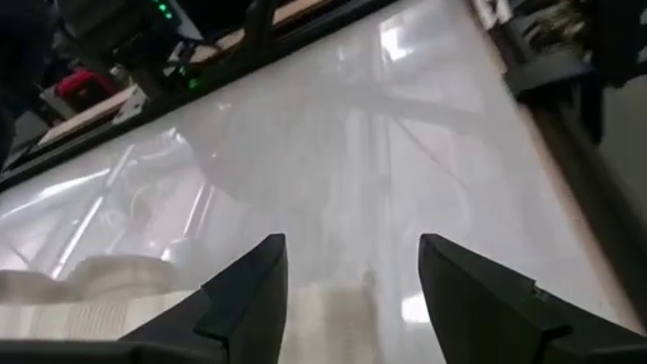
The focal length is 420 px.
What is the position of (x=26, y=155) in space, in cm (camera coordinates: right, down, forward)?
(-48.2, -4.3, 66.3)

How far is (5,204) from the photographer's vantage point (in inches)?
23.70

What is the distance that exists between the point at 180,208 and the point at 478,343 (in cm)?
31.9

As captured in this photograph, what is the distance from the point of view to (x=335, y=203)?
0.271 m

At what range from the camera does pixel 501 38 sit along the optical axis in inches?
12.33

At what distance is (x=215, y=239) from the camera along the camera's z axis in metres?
0.304

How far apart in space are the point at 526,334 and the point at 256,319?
44 millimetres

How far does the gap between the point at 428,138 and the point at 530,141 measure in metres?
0.062

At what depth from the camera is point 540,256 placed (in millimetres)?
184

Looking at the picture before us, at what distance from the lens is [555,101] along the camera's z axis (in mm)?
244

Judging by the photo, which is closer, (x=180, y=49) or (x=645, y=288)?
(x=645, y=288)

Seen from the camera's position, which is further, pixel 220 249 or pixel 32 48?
pixel 220 249

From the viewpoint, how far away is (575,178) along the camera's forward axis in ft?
0.668

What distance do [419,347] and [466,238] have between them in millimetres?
60

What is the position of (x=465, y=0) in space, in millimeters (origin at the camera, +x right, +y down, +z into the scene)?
(126, -161, 374)

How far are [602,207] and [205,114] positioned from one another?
1.310 ft

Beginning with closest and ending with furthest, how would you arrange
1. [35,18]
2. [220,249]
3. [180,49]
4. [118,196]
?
[35,18] → [220,249] → [118,196] → [180,49]

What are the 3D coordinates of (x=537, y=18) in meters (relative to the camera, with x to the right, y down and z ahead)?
(0.236, -0.180, 0.464)

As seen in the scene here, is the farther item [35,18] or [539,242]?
[539,242]

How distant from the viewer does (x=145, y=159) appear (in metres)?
0.473

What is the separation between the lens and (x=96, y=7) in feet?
1.426

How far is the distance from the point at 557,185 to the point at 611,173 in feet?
0.079

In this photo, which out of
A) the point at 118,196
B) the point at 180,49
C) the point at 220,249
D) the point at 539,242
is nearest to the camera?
the point at 539,242
